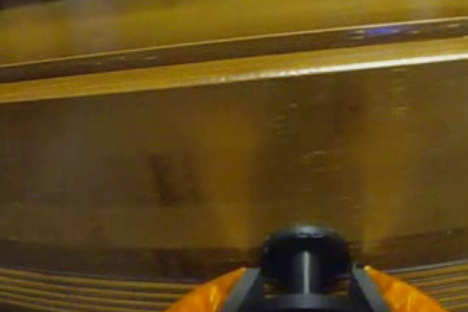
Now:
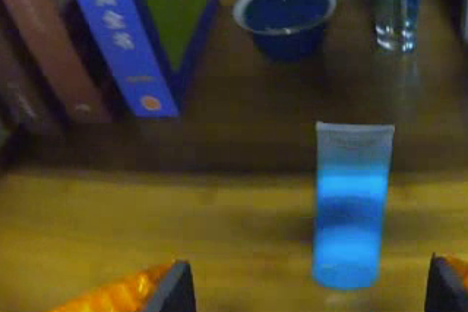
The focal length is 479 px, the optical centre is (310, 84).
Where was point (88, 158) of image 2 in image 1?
[3, 8]
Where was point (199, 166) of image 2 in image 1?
out of view
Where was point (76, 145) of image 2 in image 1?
out of view
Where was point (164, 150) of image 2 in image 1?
out of view
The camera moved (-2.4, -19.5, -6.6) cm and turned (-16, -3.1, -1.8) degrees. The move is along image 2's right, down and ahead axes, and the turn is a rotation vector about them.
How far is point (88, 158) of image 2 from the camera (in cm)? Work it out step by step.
Same point in image 1: (3, 8)
Lens distortion: too large to triangulate
Depth ≈ 31.2 cm
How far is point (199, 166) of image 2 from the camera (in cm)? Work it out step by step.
Same point in image 1: out of view, so can't triangulate
Depth ≈ 29.9 cm
